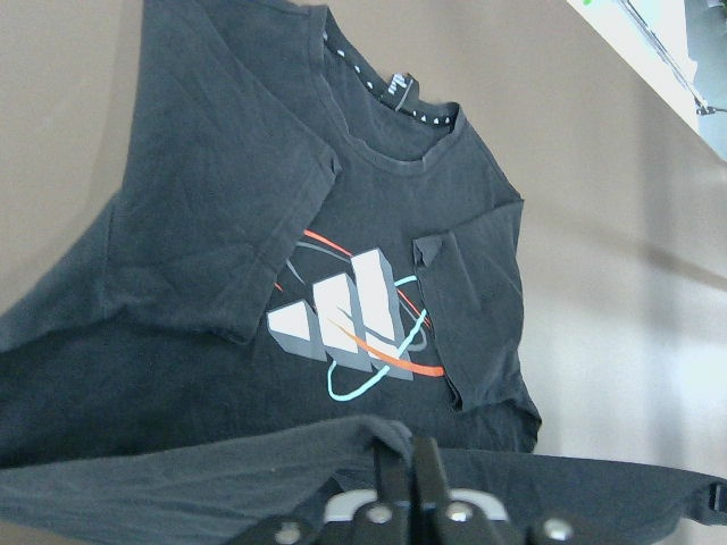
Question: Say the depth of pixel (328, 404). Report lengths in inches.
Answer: I'd estimate 16.1 inches.

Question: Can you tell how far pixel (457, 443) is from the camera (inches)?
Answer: I'd estimate 19.6 inches.

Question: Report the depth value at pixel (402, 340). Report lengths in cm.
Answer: Roughly 47.5 centimeters.

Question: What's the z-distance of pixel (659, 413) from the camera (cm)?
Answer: Its depth is about 81.9 centimeters.

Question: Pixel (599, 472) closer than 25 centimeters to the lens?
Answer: no

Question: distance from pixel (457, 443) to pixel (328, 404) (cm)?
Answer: Roughly 15.6 centimeters.

